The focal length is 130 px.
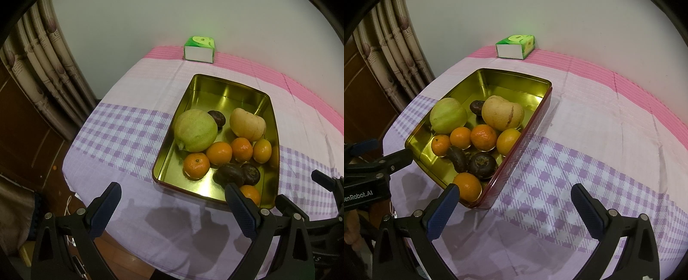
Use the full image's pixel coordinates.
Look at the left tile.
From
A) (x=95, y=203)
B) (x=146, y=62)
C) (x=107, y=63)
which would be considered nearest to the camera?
(x=95, y=203)

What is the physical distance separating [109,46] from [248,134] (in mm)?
757

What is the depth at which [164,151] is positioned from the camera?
18.8 cm

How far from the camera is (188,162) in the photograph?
0.180m

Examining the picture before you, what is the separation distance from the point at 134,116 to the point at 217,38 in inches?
17.36

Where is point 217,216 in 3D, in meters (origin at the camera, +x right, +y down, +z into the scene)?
(0.066, 0.104, 0.167)

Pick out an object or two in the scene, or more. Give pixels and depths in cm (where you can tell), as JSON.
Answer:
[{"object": "gold-lined metal tin", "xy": [191, 90]}, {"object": "pale yellow fruit", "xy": [247, 125], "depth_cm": 17.8}, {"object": "large green fruit", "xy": [195, 130], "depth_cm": 16.9}, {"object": "wooden door", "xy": [19, 133]}, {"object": "floor", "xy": [53, 192]}]

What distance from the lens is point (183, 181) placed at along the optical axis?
19.7 centimetres

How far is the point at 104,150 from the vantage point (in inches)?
9.17

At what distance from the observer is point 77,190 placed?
0.195 m

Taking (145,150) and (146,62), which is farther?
(146,62)

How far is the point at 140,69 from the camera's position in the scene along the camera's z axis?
36.3 centimetres

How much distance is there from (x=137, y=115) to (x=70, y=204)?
0.839 m

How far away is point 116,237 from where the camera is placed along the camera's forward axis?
0.516ft

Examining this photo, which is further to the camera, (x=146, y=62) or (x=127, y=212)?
(x=146, y=62)

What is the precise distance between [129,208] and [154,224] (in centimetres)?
4.6

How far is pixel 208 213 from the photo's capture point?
0.560 feet

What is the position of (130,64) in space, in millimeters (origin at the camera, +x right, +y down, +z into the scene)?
(-229, -443, 590)
